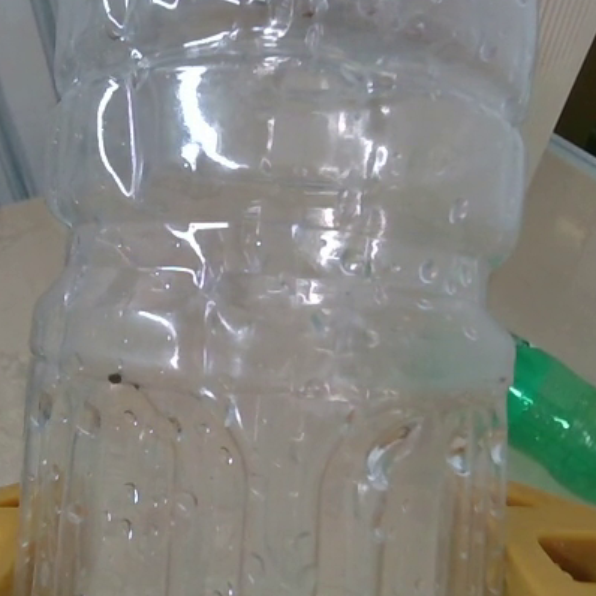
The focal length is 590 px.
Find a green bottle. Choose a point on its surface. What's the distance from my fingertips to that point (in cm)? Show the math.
Where the fingertips would meet: at (262, 498), depth ≈ 9.4 cm
Green bottle: at (571, 424), depth ≈ 33.2 cm
Ahead = object depth − fingertip depth = 33.2 − 9.4 = 23.8 cm
Right of the fingertips ≈ 17.7 cm
Down from the fingertips ≈ 4.5 cm
Straight-line distance = √(ahead² + right² + down²) = √(23.8² + 17.7² + 4.5²) = 30.0 cm
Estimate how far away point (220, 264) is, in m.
0.064
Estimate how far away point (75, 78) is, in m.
0.074
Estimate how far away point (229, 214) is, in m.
0.065
